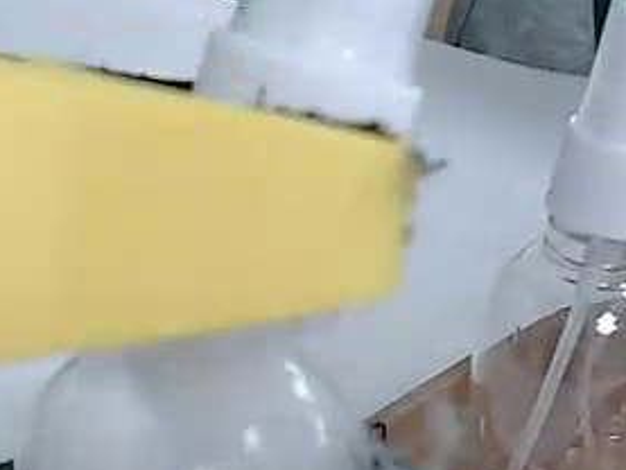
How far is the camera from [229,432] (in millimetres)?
110

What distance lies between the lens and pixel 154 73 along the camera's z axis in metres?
0.544

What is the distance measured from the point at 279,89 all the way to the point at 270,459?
0.132 ft

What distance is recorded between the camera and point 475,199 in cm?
42.3

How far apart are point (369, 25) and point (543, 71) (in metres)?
0.445

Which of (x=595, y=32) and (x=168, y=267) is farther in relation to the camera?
(x=595, y=32)

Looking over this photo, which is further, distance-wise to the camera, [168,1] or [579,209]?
[168,1]

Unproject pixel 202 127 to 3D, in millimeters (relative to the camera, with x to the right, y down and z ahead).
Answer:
(-8, -8, 78)

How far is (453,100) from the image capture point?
1.657 feet

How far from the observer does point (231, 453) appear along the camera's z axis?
11.0cm

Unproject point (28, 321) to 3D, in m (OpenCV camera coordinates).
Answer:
(-0.019, 0.006, 0.068)

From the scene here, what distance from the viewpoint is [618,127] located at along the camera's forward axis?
0.178 m

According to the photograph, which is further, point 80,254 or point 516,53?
point 516,53

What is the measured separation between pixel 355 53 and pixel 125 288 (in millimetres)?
39

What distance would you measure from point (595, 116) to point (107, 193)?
4.97 inches

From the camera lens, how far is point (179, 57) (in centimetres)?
56.1

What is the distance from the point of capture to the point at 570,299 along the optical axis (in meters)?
0.196

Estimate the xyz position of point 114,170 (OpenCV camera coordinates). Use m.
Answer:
(-0.014, -0.005, 0.072)

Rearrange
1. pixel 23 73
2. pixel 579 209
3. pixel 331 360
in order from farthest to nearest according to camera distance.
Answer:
pixel 331 360
pixel 579 209
pixel 23 73

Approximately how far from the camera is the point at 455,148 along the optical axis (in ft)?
1.519

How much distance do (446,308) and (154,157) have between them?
0.966 ft

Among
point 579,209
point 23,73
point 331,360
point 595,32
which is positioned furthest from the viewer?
point 595,32
